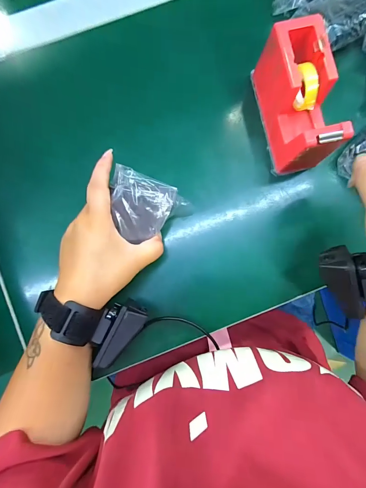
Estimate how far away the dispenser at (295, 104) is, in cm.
28.6
